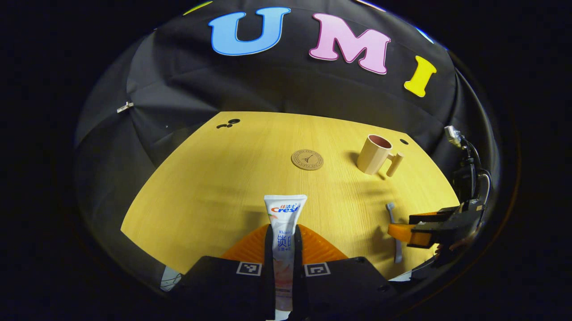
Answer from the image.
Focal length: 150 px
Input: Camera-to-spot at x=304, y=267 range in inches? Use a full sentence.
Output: Looking through the camera, the spot at x=304, y=267 is about 2.5in away.
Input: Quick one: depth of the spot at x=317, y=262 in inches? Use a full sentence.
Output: The picture puts the spot at x=317, y=262 at a depth of 2.8in.
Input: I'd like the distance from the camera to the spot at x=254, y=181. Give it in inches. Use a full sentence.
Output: The z-distance from the camera to the spot at x=254, y=181 is 13.0in.
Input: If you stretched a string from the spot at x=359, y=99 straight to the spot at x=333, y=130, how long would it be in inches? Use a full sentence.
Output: The spot at x=359, y=99 and the spot at x=333, y=130 sit about 9.1in from each other.
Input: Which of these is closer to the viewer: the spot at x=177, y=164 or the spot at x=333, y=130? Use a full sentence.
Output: The nearer to the camera, of the spot at x=177, y=164 and the spot at x=333, y=130, is the spot at x=177, y=164.
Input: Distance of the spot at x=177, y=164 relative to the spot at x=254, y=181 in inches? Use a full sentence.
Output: A string stretched from the spot at x=254, y=181 to the spot at x=177, y=164 would measure 10.3in.
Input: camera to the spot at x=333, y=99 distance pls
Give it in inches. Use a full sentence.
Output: The camera is separated from the spot at x=333, y=99 by 22.5in.
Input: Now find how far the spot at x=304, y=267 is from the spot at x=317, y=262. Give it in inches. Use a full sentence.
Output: As the crow flies, the spot at x=317, y=262 to the spot at x=304, y=267 is 0.5in.
